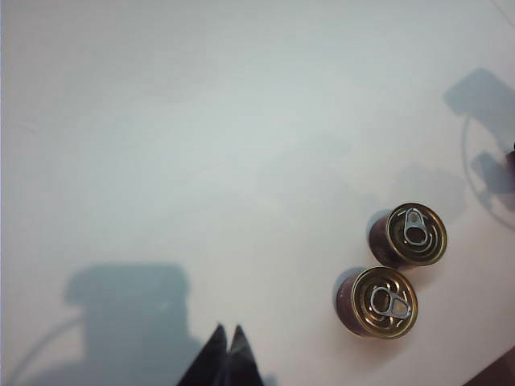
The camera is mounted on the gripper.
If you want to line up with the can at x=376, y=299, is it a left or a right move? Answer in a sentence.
Measured against the claw, the can at x=376, y=299 lies right.
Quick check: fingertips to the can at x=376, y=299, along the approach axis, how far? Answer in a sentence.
Along where the gripper points, the separation between its tips and the can at x=376, y=299 is 14.4 cm.
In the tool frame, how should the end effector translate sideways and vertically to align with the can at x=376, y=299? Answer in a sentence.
Aligning the claw with the can at x=376, y=299 in the gripper frame takes 9.4 cm right and 12.9 cm down.
